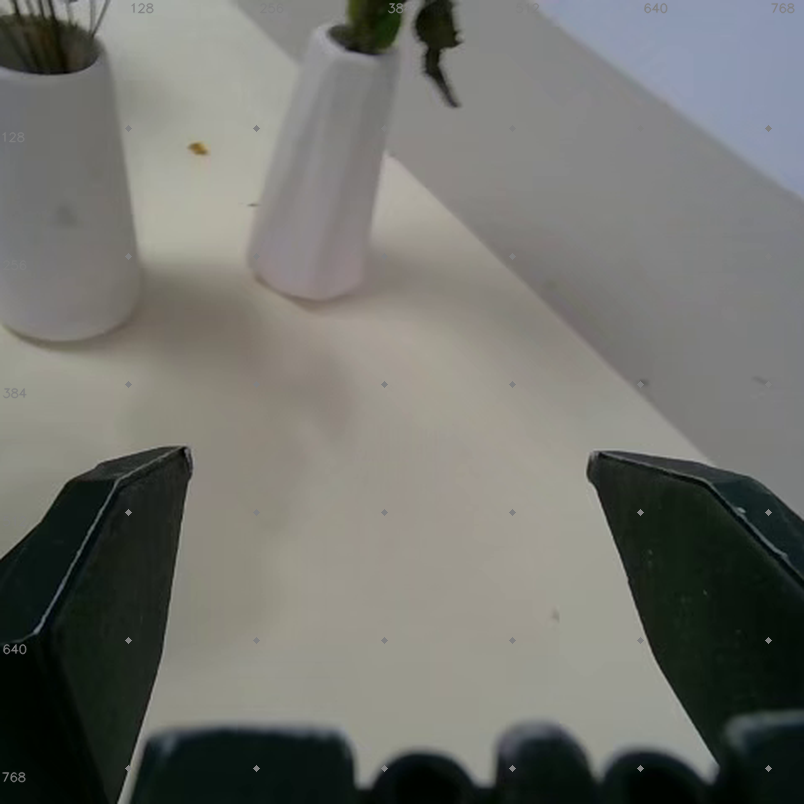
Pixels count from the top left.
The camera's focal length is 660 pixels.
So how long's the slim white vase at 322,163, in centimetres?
14.6 cm
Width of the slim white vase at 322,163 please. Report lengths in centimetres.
6.1 cm
